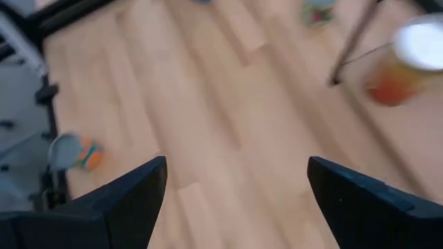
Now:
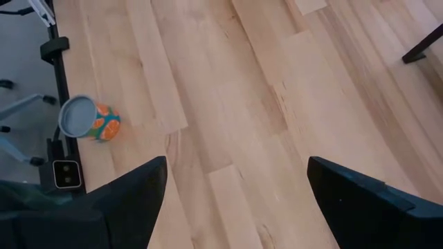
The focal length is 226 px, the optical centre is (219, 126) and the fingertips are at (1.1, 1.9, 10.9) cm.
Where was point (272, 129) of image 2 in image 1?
[230, 149]
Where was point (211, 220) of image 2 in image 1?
[181, 233]
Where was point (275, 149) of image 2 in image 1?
[233, 166]
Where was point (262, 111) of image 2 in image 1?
[221, 134]
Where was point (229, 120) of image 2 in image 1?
[194, 144]
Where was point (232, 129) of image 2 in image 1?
[196, 151]
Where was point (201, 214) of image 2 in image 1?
[172, 228]
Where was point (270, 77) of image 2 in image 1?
[225, 105]
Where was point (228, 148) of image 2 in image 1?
[193, 167]
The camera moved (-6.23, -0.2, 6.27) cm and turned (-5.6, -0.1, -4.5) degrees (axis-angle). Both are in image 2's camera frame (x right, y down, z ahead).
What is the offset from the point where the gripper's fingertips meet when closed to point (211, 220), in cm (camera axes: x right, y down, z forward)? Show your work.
Same point in image 1: (181, 233)
Lens distortion: small
With the camera's turn undone = (181, 233) rotated by (5.6, 0.1, 4.5) degrees = (176, 204)
Parallax in x = 176 - 211 = -35 px
Pixels from centre = 176 - 219 = -43 px
Depth = (focal length × move right - pixels from centre × move ahead) / parallax = (226 × (-6.23) - (-43) × 6.27) / (-35) = (-1407.98 - (-269.61)) / (-35) = -1138.37 / (-35) = 32.5 cm
Right of the camera = (x - centre x) × depth / focal length = (211 - 219) × 32.5 / 226 = -1.2 cm
Down from the camera = (y - centre y) × depth / focal length = (220 - 126) × 32.5 / 226 = 13.5 cm
From the fingertips = (right, down, depth) - fingertips = (-1.2, 13.5, 32.5) - (1.1, 1.9, 10.9) = (-2.3, 11.6, 21.6) cm
Would the fingertips close on that exact spot? no
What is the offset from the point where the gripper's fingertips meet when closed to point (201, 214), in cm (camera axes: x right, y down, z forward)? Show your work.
Same point in image 1: (172, 228)
Lens distortion: small
With the camera's turn undone = (172, 228) rotated by (5.6, 0.1, 4.5) degrees = (167, 199)
Parallax in x = 167 - 201 = -34 px
Pixels from centre = 167 - 219 = -52 px
Depth = (focal length × move right - pixels from centre × move ahead) / parallax = (226 × (-6.23) - (-52) × 6.27) / (-34) = (-1407.98 - (-326.04)) / (-34) = -1081.94 / (-34) = 31.8 cm
Right of the camera ≈ -2.7 cm
Down from the camera ≈ 12.4 cm
From the fingertips = (right, down, depth) - fingertips = (-2.7, 12.4, 31.8) - (1.1, 1.9, 10.9) = (-3.8, 10.5, 20.9) cm
Would the fingertips close on that exact spot? no
